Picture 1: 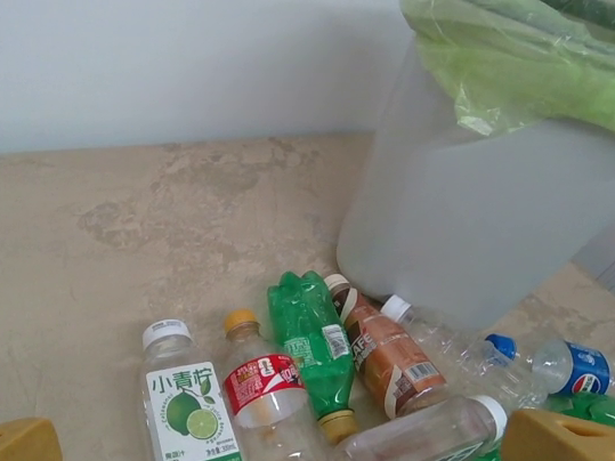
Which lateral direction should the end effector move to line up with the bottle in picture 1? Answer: Left.
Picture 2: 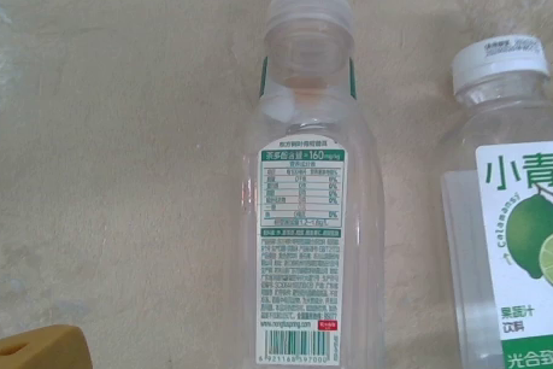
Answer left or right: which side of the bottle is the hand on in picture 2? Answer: Left.
